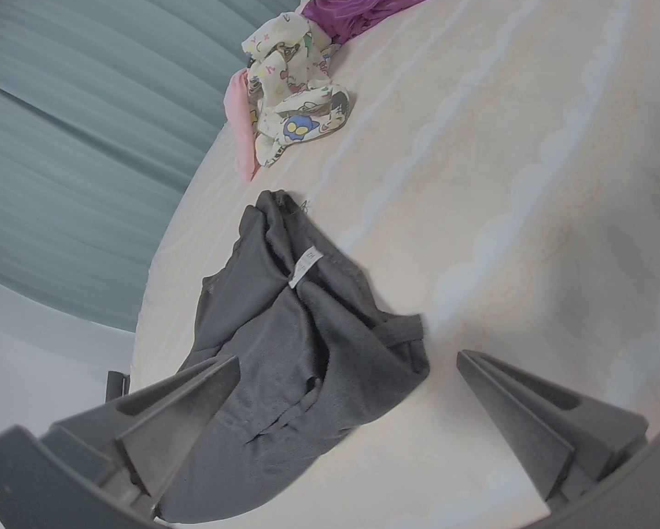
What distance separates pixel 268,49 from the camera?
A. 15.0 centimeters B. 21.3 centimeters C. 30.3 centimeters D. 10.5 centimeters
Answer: B
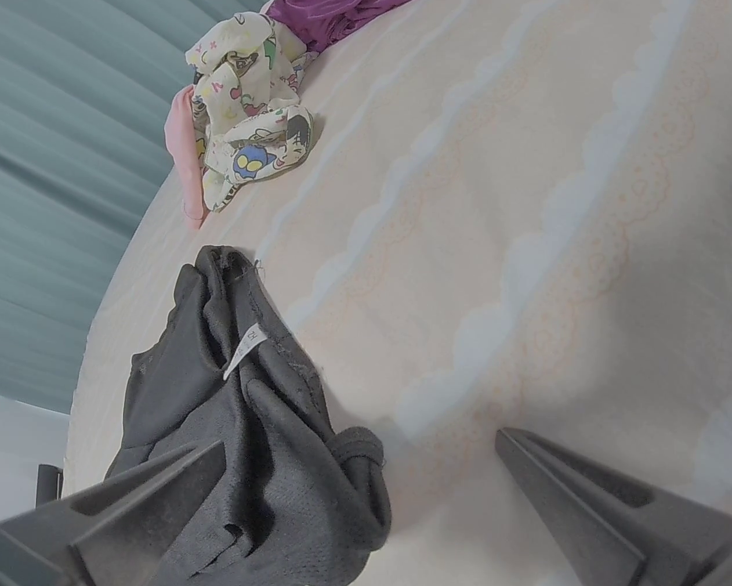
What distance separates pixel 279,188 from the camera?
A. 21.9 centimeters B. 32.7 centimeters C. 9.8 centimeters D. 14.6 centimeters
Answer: A
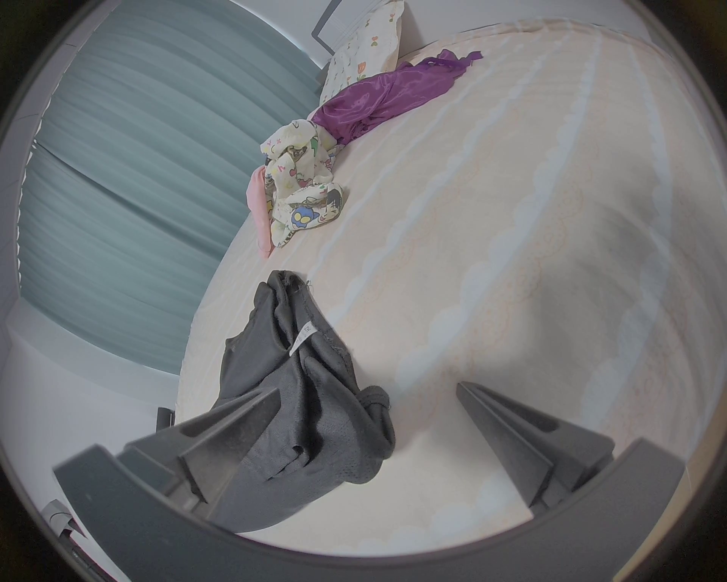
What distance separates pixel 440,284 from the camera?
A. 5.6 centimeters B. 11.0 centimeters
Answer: B
